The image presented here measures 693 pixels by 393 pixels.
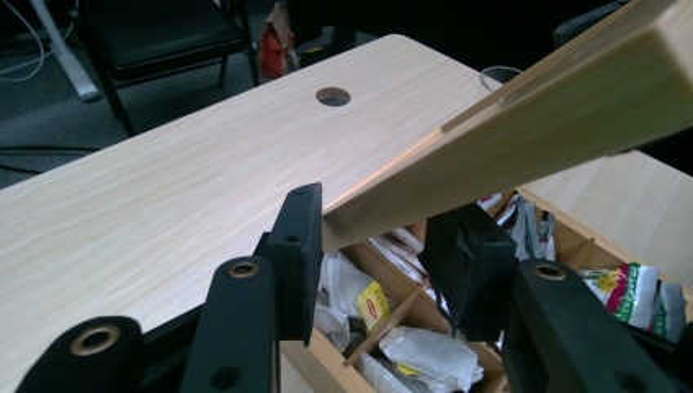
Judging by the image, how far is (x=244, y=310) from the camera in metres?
0.06

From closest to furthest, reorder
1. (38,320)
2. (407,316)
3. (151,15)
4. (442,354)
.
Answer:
(442,354) → (407,316) → (38,320) → (151,15)

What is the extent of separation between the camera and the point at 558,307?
6.1cm

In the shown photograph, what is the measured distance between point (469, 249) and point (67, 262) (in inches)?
13.96

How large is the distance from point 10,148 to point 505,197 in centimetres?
159.8

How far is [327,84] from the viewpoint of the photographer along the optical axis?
530 mm

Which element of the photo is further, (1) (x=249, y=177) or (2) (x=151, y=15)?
(2) (x=151, y=15)

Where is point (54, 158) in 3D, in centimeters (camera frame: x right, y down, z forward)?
(-100.9, -13.4, 121.6)

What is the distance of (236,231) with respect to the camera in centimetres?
34.2

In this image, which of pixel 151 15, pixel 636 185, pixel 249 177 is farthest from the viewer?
pixel 151 15

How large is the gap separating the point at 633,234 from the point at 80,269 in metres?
0.55

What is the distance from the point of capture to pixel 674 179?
45.4 cm

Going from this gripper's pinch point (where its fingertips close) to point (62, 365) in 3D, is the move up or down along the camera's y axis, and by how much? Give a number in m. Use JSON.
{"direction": "down", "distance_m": 0.017}

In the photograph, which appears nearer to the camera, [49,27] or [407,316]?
[407,316]

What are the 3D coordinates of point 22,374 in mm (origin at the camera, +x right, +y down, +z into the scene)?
(-228, 124, 248)

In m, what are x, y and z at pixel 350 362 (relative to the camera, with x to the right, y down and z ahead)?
(0.002, 0.096, 0.205)

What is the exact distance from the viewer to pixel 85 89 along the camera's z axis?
1412 millimetres

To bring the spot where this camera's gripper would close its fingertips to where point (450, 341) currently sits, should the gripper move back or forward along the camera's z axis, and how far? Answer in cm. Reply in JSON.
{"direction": "forward", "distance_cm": 11.0}

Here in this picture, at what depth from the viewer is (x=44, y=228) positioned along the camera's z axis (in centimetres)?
32.6

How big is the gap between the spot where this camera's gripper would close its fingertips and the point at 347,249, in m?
0.16

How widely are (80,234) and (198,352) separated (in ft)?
1.16

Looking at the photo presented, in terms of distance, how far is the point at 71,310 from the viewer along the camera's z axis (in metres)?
0.28

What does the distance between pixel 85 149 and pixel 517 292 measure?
152.7cm

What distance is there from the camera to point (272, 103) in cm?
48.5

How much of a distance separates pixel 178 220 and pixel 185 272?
0.199 ft

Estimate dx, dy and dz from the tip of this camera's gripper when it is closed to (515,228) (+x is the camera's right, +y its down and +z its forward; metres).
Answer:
(0.124, 0.018, 0.166)

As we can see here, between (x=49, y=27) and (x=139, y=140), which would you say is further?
(x=49, y=27)
